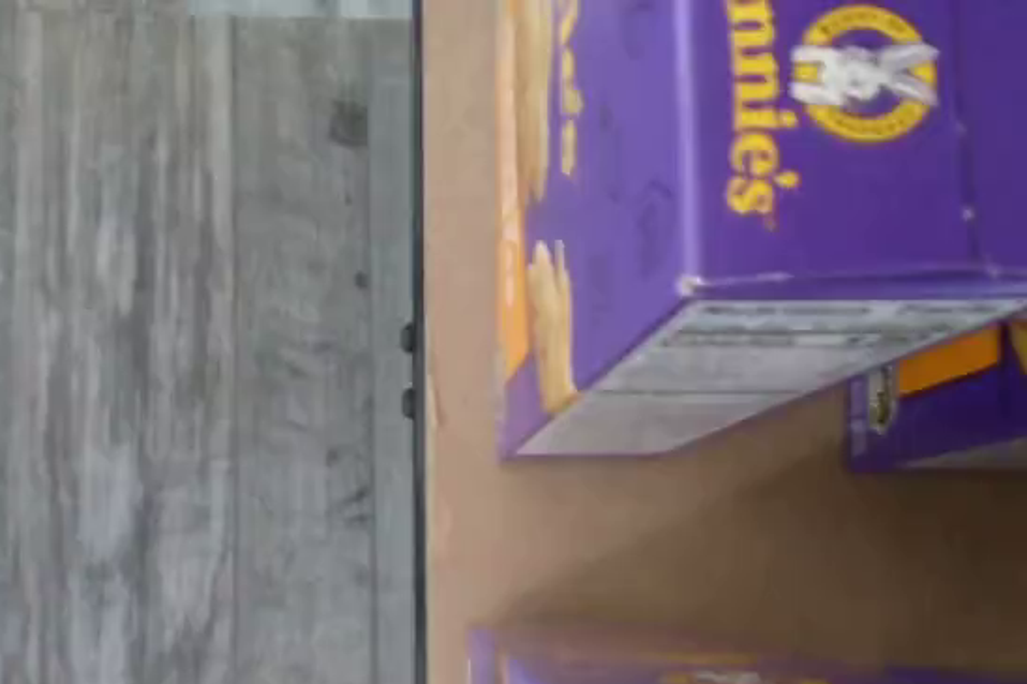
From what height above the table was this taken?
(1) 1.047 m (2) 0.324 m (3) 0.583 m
2

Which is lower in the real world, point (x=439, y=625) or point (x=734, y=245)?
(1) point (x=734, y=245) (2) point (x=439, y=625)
2

